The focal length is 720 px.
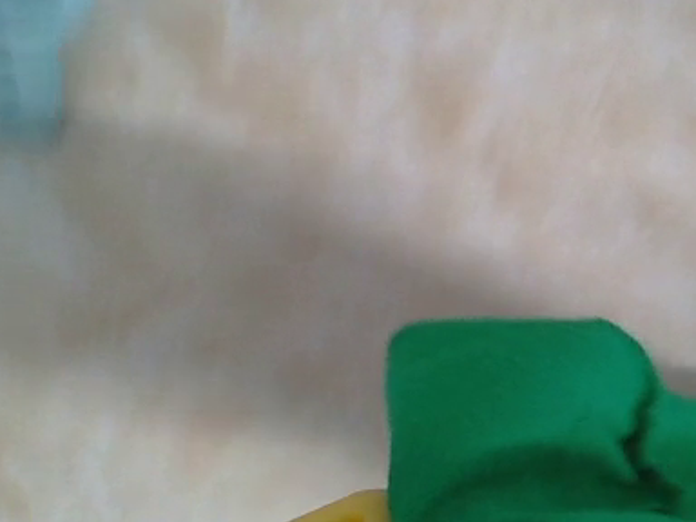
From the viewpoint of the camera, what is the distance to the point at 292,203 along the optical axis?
0.325 m

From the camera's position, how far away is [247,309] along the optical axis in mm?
298

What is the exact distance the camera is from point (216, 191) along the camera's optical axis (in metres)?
0.317

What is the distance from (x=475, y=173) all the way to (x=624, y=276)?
95mm

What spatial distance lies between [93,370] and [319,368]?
8.7 cm

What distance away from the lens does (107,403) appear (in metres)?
0.268

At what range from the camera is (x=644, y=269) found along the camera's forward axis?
0.369 meters

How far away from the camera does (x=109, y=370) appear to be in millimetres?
273

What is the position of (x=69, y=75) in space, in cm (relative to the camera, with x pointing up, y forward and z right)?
(8.1, 31.9, -12.1)

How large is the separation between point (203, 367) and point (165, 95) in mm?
128

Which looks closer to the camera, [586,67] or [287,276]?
[287,276]

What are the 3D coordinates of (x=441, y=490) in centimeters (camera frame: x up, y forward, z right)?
(-2.7, 8.3, 1.1)

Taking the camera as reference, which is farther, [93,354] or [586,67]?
[586,67]

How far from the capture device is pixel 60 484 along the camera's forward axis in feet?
0.828

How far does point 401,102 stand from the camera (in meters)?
0.367

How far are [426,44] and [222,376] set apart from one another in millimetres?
216

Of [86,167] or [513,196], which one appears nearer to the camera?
[86,167]

